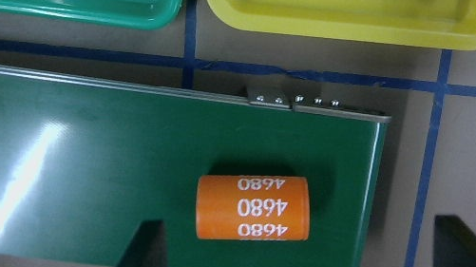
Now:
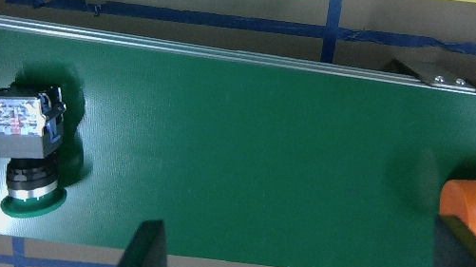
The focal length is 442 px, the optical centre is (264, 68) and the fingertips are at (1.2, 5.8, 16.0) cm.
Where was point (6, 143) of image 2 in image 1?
out of view
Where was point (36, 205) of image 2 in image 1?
out of view
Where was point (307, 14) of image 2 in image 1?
[167, 48]
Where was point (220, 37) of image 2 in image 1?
[91, 68]
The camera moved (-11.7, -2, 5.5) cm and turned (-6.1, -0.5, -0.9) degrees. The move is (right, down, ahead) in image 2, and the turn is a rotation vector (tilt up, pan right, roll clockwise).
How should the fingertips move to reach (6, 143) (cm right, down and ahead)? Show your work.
Match in image 1: out of view, so can't triangulate
Estimated depth: about 26.6 cm
Right of the camera = (x - centre x) * depth / focal length = (6 - 264) * 26.6 / 442 = -15.5 cm
Down from the camera = (y - centre y) * depth / focal length = (143 - 68) * 26.6 / 442 = 4.5 cm
From the fingertips = (right, down, depth) - fingertips = (-15.5, 4.5, 26.6) - (1.2, 5.8, 16.0) = (-16.7, -1.3, 10.6) cm
Is that point where the fingertips would close? no
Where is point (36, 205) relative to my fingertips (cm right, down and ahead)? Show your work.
Match in image 1: out of view, so can't triangulate
Estimated depth: about 28.5 cm
Right of the camera = (x - centre x) * depth / focal length = (36 - 264) * 28.5 / 442 = -14.7 cm
Down from the camera = (y - centre y) * depth / focal length = (205 - 68) * 28.5 / 442 = 8.8 cm
From the fingertips = (right, down, depth) - fingertips = (-14.7, 8.8, 28.5) - (1.2, 5.8, 16.0) = (-15.9, 3.0, 12.5) cm
Is that point where the fingertips would close? no
